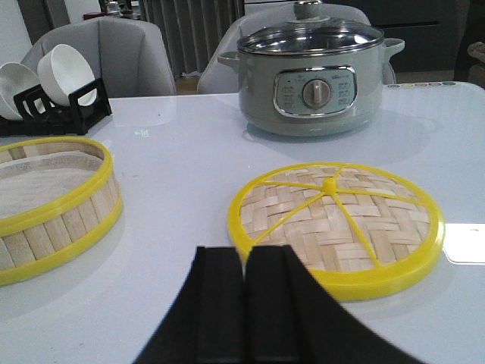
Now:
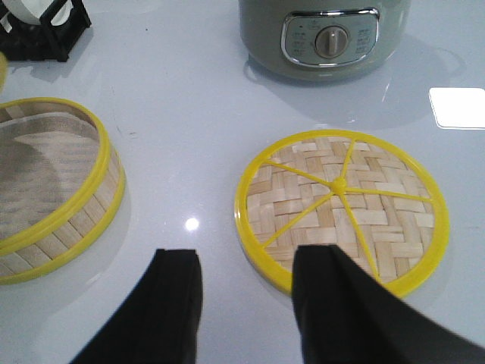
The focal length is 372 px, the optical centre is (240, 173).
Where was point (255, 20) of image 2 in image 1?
[251, 85]
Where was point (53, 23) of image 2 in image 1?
[79, 102]
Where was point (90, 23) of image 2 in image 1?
[111, 112]
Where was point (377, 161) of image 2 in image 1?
[367, 177]
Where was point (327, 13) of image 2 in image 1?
[311, 68]
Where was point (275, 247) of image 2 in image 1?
[267, 241]
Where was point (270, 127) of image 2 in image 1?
[265, 168]
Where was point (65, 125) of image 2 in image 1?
[74, 162]
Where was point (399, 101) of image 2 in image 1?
[385, 149]
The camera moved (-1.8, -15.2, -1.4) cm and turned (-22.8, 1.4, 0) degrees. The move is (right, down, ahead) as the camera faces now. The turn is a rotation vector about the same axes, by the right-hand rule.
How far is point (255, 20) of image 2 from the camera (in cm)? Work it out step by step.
Match in image 1: (251, 85)
Lens distortion: small
Corrected for the turn = (251, 85) rotated by (22.8, -1.4, 0) degrees = (243, -98)
Shift in y = -98 - 20 = -118 px
Pixels from centre = -98 - 173 = -271 px
Depth = (focal length × move down - pixels from centre × move ahead) / shift = (372 × (-15.2) - (-271) × (-1.4)) / (-118) = (-5654.4 - 379.4) / (-118) = -6033.8 / (-118) = 51.1 cm
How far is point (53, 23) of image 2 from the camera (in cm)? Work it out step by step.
Match in image 1: (79, 102)
Lens distortion: small
Corrected for the turn = (79, 102) rotated by (22.8, -1.4, 0) degrees = (38, -76)
Shift in y = -76 - 23 = -99 px
Pixels from centre = -76 - 173 = -249 px
Depth = (focal length × move down - pixels from centre × move ahead) / shift = (372 × (-15.2) - (-249) × (-1.4)) / (-99) = (-5654.4 - 348.6) / (-99) = -6003 / (-99) = 60.6 cm
